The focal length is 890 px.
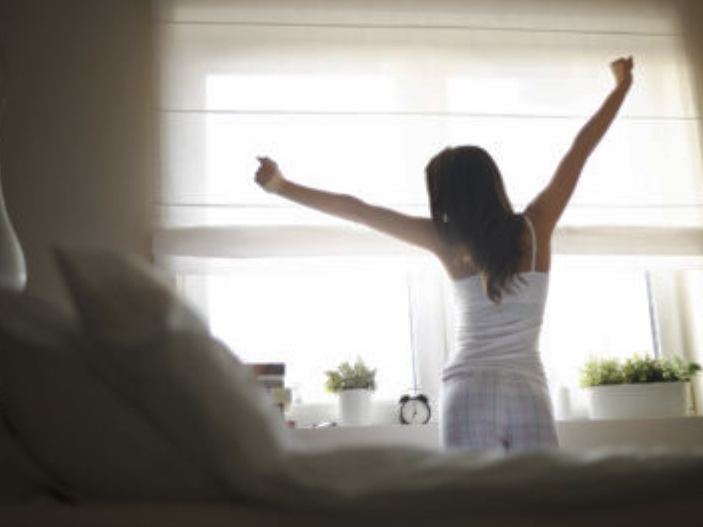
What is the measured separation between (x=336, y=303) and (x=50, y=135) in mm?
1046

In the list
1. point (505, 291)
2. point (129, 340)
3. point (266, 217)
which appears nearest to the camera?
point (129, 340)

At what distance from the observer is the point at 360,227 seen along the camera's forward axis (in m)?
2.75

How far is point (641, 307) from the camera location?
3091 millimetres

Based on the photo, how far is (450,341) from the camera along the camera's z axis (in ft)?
9.51

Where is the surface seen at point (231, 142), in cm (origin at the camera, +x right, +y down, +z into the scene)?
(-37, -38, 279)

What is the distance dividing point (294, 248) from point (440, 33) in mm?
903

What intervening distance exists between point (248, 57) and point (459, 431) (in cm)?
151

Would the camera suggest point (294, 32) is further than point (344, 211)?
Yes

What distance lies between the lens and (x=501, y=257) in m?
2.03

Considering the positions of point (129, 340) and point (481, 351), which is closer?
point (129, 340)

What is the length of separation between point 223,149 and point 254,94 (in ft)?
0.75

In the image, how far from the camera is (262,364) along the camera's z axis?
8.76 feet

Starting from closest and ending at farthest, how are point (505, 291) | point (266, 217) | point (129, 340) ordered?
point (129, 340) → point (505, 291) → point (266, 217)

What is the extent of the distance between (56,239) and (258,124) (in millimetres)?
711

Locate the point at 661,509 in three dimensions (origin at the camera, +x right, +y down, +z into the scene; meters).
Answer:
(0.25, 0.20, 0.71)

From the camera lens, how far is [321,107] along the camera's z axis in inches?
113

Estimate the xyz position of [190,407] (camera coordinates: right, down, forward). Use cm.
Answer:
(-14, 12, 75)

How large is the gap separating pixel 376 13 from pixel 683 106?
1.09 m

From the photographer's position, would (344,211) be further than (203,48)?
No

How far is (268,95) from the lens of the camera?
288 centimetres

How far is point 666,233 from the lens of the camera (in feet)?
9.46

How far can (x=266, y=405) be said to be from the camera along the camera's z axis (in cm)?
78
